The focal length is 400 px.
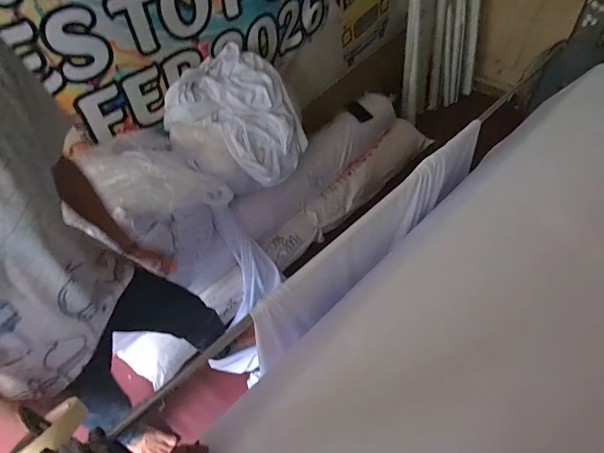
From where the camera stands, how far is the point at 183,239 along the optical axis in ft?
4.462

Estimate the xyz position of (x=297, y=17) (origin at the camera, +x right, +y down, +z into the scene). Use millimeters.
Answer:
(-20, -921, 1744)

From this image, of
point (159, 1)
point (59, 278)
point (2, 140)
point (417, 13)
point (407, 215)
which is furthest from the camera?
point (417, 13)

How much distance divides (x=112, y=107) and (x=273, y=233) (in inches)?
29.77

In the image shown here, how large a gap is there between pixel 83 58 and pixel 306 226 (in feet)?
3.454

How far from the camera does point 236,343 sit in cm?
154.1

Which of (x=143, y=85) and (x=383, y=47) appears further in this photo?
(x=383, y=47)

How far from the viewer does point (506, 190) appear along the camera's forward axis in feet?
3.527

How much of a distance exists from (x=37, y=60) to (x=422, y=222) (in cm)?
119.7

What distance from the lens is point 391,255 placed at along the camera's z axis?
1.157 meters

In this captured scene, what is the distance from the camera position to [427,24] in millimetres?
2269

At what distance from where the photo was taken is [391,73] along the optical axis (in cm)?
234.2

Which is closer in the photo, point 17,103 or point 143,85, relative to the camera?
point 17,103

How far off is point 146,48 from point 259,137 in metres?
0.478

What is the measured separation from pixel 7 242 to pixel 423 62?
2393 mm

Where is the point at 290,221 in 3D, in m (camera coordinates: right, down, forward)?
(-0.053, -0.023, 1.738)

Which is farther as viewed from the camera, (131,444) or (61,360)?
(131,444)

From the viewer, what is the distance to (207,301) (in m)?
1.469

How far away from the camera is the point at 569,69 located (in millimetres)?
1595

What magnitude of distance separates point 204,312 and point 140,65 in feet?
2.834

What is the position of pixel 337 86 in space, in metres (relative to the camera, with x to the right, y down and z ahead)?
(0.193, -0.751, 2.127)

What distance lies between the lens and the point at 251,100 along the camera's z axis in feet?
4.699

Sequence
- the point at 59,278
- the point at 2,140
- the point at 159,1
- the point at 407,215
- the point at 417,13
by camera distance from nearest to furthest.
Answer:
1. the point at 2,140
2. the point at 59,278
3. the point at 407,215
4. the point at 159,1
5. the point at 417,13
